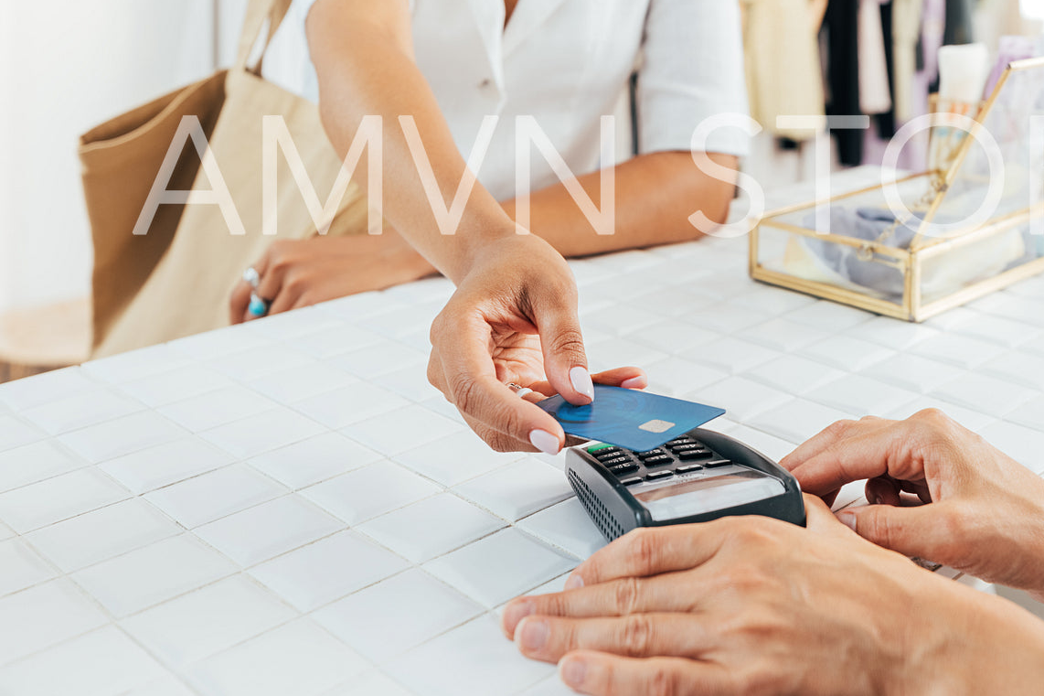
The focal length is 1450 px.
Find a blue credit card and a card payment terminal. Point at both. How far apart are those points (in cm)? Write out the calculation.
Blue credit card: pixel (629, 417), depth ≈ 67.3 cm
Card payment terminal: pixel (680, 484), depth ≈ 64.1 cm
Offset across the image ≈ 3.5 cm
Depth offset = 67.3 - 64.1 = 3.2 cm
Distance = sqrt(offset across the image^2 + depth offset^2) = sqrt(3.5^2 + 3.2^2) = 4.7 cm
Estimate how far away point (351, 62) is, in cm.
92.7
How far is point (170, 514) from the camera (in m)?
0.667
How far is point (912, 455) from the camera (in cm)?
66.7
